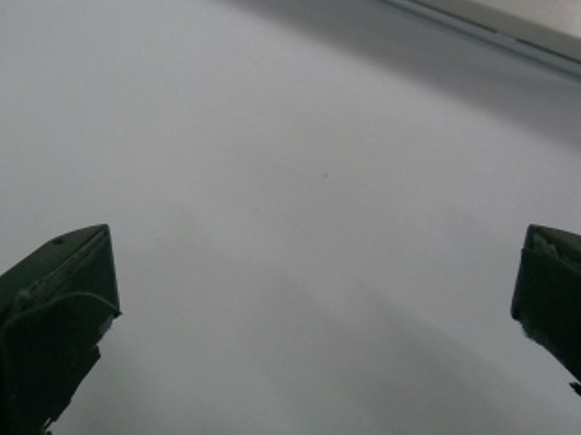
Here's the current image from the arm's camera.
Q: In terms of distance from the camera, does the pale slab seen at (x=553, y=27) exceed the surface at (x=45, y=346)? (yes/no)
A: Yes
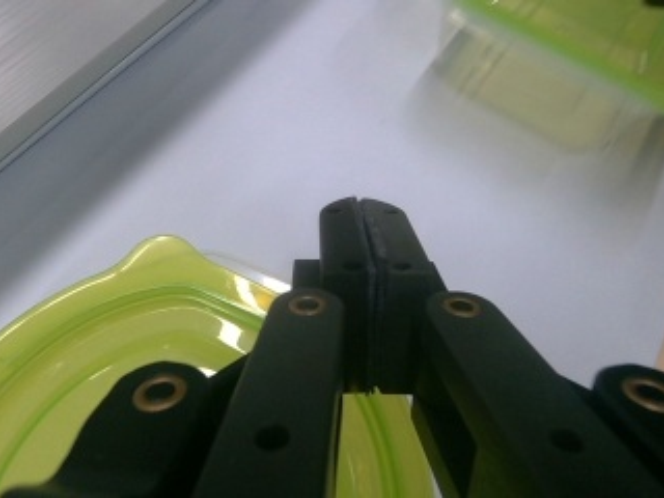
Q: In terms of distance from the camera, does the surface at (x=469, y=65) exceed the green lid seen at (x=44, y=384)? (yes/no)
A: Yes
